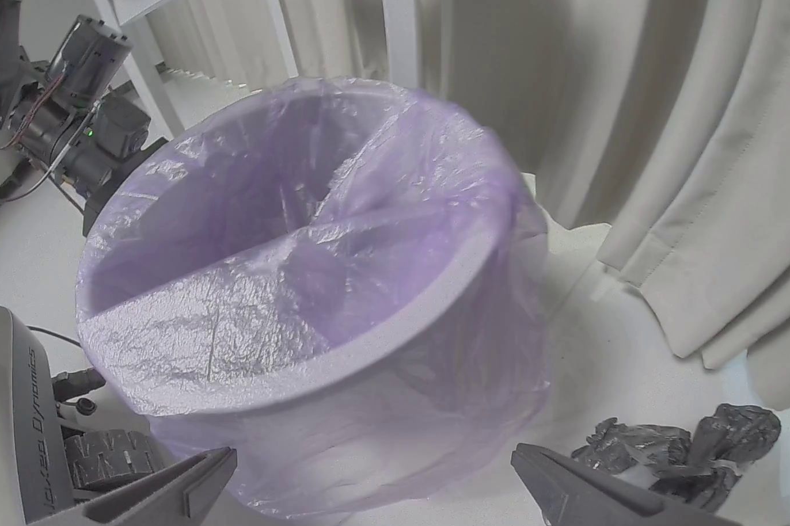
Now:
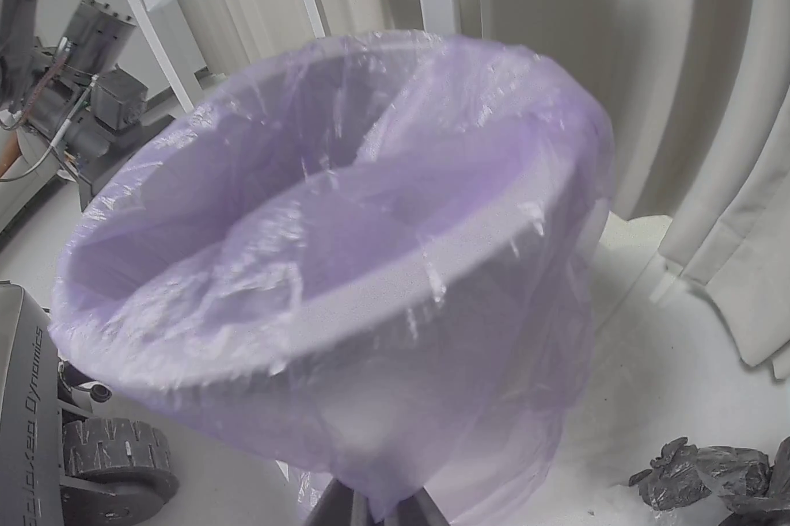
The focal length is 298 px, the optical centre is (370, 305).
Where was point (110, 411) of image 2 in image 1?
[104, 424]
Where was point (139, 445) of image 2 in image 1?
[136, 453]
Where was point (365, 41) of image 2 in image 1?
[340, 84]
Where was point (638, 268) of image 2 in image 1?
[579, 271]
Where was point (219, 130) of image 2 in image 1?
[207, 167]
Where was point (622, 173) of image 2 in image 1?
[566, 187]
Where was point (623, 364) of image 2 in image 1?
[564, 356]
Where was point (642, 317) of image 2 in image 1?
[582, 315]
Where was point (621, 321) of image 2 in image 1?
[563, 319]
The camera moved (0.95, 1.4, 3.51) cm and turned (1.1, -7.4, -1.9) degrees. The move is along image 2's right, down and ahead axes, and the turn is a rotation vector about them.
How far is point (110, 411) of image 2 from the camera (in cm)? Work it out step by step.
In image 1: (104, 424)
Lens distortion: too large to triangulate
Depth: about 30.4 cm
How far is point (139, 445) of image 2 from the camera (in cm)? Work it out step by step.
In image 1: (136, 453)
Lens distortion: too large to triangulate
Depth: about 20.9 cm
